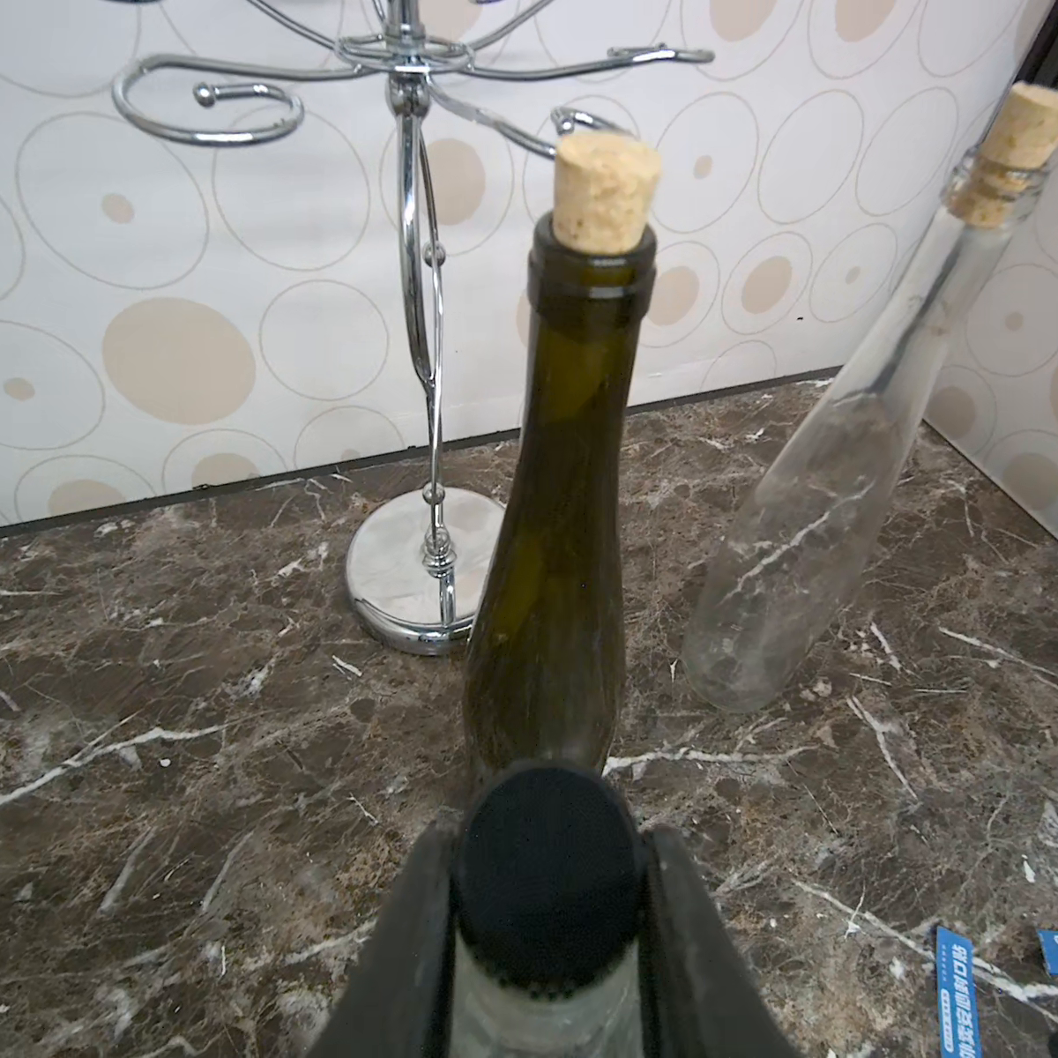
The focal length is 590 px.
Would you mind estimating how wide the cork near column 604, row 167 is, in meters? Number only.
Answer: 0.019
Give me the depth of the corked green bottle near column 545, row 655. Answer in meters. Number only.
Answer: 0.212
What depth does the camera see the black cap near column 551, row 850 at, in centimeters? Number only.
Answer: 8.2
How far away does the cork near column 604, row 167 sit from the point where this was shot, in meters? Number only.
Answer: 0.113
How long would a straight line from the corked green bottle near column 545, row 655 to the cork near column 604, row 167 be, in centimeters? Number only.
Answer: 14.7
